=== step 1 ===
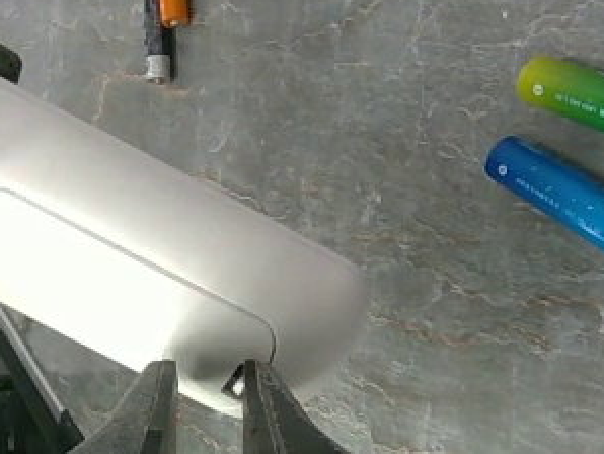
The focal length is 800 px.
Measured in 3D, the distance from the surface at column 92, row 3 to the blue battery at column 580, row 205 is 11 inches.
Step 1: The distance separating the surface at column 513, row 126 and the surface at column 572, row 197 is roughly 1 inch.
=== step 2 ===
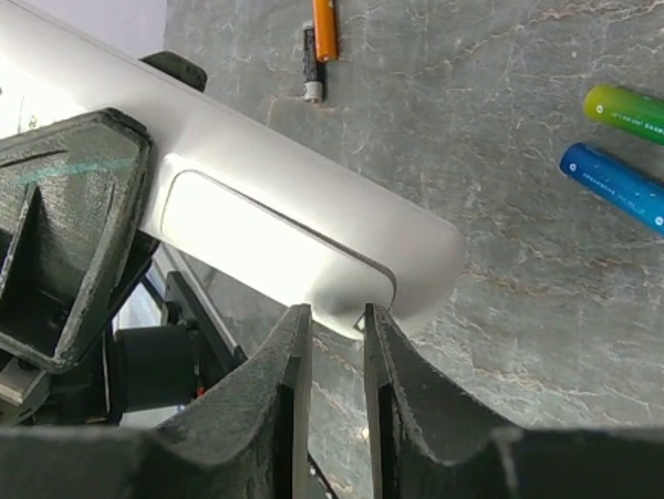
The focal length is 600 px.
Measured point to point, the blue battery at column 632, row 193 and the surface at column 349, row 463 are 8 inches apart.
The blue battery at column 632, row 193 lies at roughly 6 inches from the camera.
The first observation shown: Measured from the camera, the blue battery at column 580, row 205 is 6 inches away.
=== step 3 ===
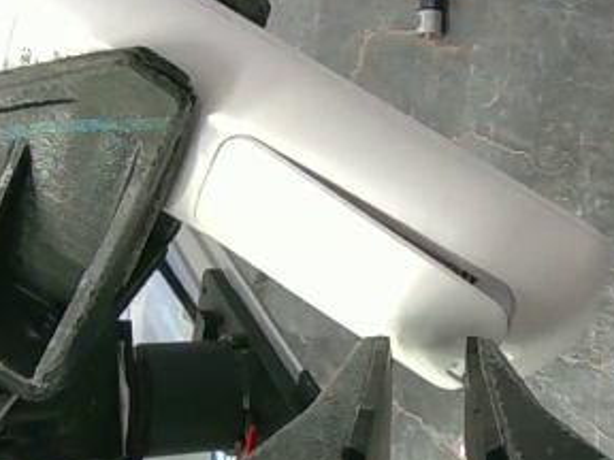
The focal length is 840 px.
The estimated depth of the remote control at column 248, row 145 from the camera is 6 inches.
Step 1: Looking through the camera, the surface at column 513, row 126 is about 7 inches away.
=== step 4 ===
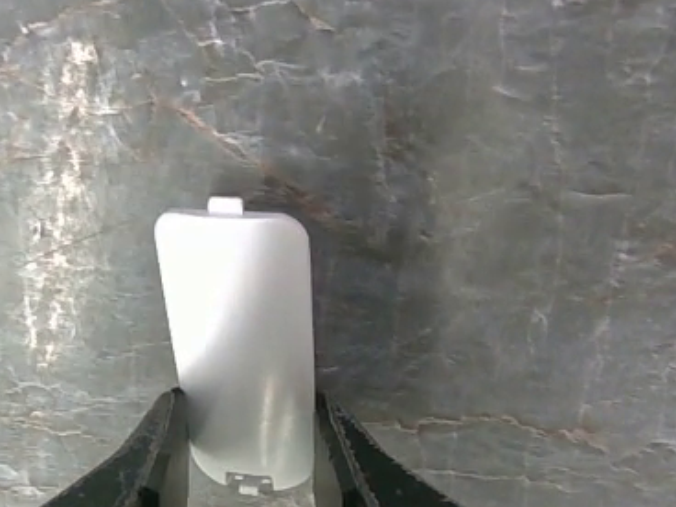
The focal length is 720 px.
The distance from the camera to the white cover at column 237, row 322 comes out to 5 inches.
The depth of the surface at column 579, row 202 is 6 inches.
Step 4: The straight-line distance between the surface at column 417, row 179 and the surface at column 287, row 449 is 2 inches.
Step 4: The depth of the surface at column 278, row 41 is 5 inches.
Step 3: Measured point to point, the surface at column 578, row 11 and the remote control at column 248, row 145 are 6 inches apart.
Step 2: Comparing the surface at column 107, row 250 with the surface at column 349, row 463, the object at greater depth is the surface at column 349, row 463.
